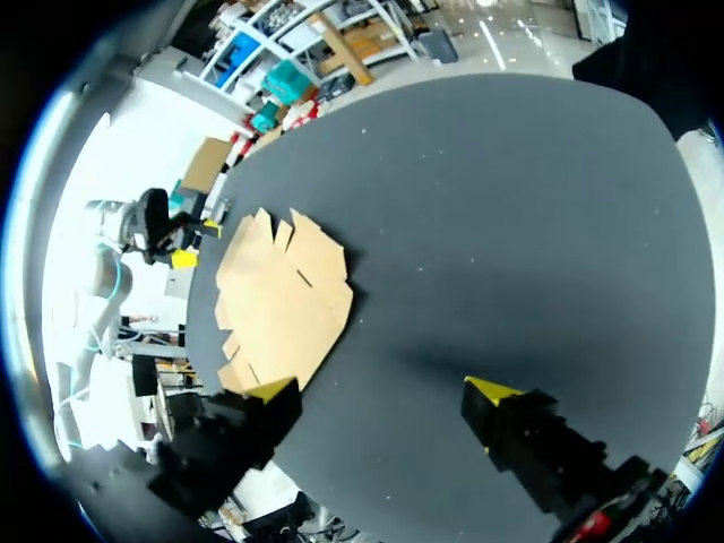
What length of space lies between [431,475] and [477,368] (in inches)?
4.80

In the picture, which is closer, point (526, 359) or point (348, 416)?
point (526, 359)

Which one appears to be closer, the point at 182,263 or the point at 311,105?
the point at 182,263

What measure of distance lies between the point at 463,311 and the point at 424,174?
0.532 ft

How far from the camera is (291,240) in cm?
34.7

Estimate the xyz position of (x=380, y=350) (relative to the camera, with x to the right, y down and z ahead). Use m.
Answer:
(0.002, 0.060, 0.236)

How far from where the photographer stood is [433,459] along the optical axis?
18.3 centimetres

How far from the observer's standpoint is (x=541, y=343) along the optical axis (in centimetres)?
16.1

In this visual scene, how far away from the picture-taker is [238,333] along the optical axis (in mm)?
386

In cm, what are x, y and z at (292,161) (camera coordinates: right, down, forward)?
(-18.0, -27.0, 41.8)

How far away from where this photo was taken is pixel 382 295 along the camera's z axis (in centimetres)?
24.7

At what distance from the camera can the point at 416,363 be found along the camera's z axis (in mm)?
214

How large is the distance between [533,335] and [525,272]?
5.5 centimetres

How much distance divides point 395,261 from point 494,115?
0.234 metres

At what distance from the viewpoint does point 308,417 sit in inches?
10.58

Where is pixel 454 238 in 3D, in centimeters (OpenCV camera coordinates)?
(7.3, -5.1, 21.9)

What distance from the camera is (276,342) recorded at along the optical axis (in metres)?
0.323

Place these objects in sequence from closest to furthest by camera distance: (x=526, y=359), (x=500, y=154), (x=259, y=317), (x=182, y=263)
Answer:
(x=526, y=359)
(x=500, y=154)
(x=182, y=263)
(x=259, y=317)

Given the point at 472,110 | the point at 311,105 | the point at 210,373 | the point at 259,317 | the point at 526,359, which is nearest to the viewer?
the point at 526,359

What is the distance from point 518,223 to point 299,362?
0.302m

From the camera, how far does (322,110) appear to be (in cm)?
185.4

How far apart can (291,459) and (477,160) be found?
472 millimetres

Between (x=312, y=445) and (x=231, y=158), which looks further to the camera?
(x=231, y=158)
